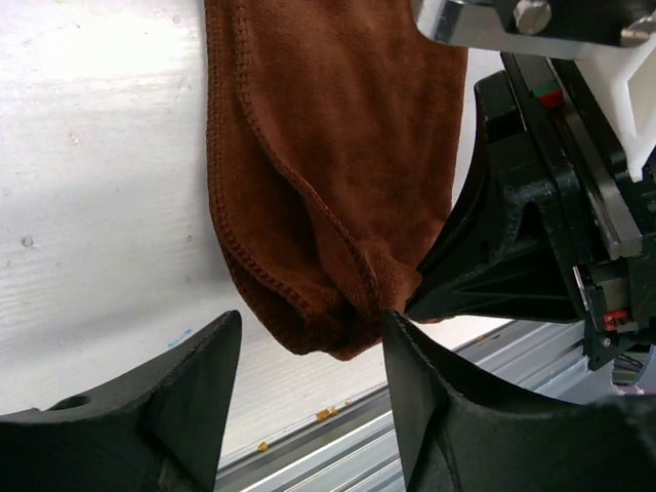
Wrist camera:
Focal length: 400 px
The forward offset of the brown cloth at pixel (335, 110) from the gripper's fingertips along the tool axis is 10.9 cm.
